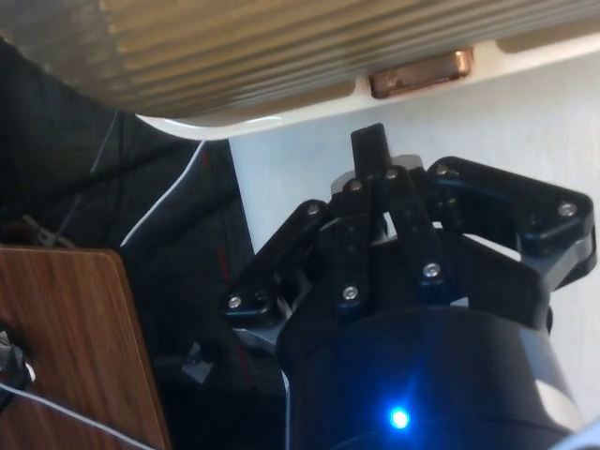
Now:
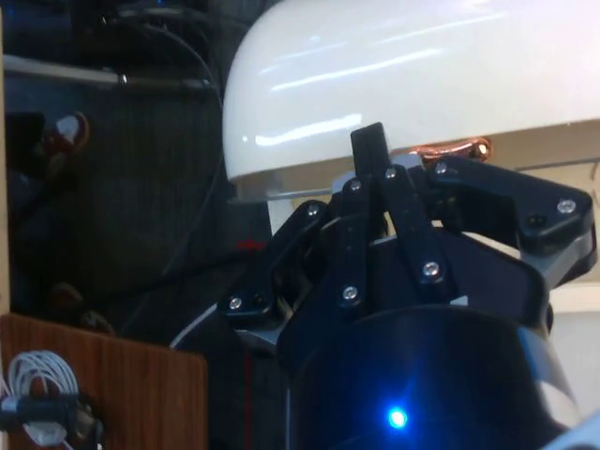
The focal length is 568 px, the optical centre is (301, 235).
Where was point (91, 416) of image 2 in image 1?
[6, 343]
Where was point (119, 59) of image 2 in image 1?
out of view
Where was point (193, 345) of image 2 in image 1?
[162, 248]
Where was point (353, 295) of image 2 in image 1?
moved
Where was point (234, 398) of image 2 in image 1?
[217, 295]
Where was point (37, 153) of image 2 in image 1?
out of view
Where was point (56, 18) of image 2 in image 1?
out of view
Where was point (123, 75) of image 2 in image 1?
out of view
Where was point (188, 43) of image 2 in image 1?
out of view
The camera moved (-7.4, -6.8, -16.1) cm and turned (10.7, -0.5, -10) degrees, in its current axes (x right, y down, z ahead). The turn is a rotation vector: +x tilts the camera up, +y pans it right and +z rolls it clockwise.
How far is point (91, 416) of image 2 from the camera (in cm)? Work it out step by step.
Same point in image 1: (6, 343)
Lens distortion: small
Without the rotation = (6, 343) rotated by (-10.7, 0.5, 10) degrees = (-25, 401)
Shift in x = -25 - 91 = -116 px
Pixels from centre = -25 - 301 = -326 px
Depth = (focal length * move right - pixels from centre * move ahead) / shift = (568 * (-7.4) - (-326) * (-16.1)) / (-116) = (-4203.2 - 5248.6) / (-116) = -9451.8 / (-116) = 81.5 cm
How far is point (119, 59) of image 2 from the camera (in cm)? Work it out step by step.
Same point in image 1: out of view, so can't triangulate
Estimated depth ≈ 150.7 cm
